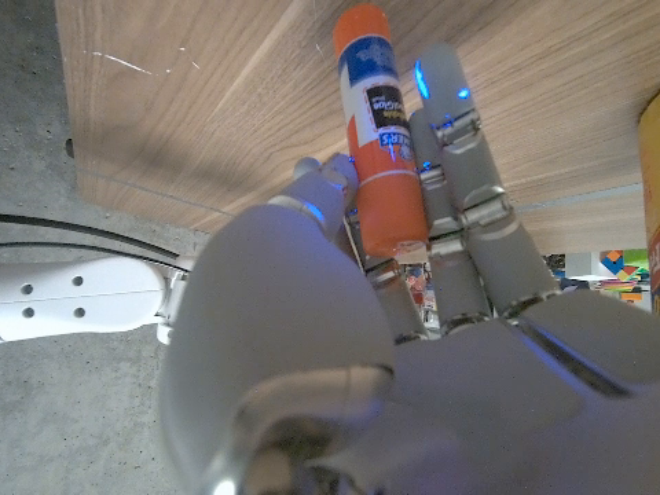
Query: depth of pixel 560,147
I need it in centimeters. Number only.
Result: 26.9
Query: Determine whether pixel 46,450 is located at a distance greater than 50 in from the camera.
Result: no
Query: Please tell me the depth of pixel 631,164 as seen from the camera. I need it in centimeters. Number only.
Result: 28.1
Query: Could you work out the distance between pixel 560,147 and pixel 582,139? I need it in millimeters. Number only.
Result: 16
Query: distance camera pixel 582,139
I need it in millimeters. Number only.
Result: 255
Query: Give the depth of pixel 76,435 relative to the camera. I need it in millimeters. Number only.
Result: 585
